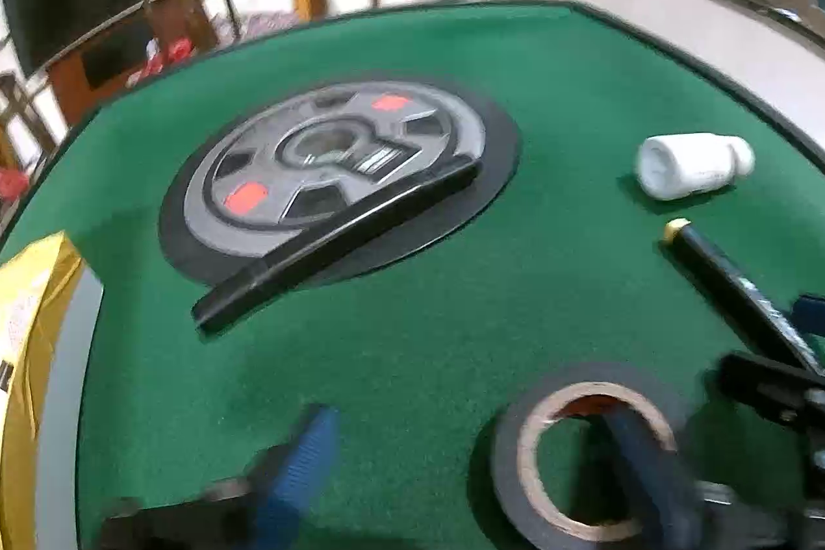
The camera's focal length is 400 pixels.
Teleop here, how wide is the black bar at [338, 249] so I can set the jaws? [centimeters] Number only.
1.9
